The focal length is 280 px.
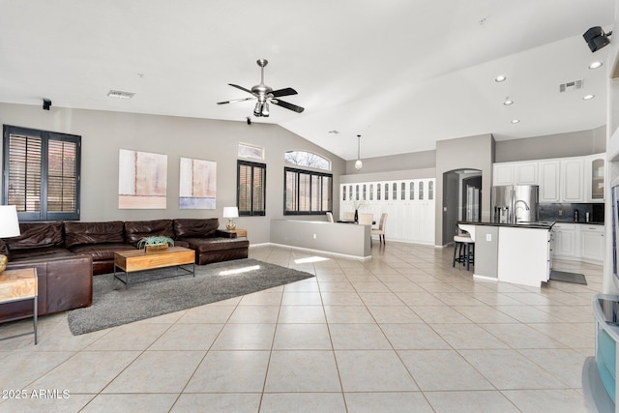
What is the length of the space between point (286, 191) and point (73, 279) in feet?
19.9

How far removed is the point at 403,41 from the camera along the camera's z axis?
3734 mm

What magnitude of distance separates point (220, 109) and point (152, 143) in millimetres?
1620

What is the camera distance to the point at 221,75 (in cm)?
436

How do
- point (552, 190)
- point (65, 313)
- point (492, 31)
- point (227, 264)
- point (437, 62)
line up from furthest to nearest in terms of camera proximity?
1. point (552, 190)
2. point (227, 264)
3. point (437, 62)
4. point (492, 31)
5. point (65, 313)

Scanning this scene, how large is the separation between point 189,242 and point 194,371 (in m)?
3.82

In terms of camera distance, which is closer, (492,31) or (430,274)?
(492,31)

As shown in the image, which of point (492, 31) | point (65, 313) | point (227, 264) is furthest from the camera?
point (227, 264)

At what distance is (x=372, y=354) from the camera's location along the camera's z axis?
87.5 inches

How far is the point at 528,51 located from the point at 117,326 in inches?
252

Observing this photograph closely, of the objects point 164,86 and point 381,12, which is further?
point 164,86

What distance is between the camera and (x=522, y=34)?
3.80m

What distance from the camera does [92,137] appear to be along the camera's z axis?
5352mm

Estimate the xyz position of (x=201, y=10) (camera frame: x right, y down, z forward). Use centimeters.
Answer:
(-110, -200, 286)

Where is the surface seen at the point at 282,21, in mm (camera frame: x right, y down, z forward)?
(-299, -2079, 3158)

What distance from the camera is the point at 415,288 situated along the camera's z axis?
3.99 meters

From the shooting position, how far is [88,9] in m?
2.68

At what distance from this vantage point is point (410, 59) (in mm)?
4277

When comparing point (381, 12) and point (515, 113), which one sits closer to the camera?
point (381, 12)

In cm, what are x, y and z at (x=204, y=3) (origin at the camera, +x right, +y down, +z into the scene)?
(-103, -200, 277)

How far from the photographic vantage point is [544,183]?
6484mm

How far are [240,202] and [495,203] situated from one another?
6388mm

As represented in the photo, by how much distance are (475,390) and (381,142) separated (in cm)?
764
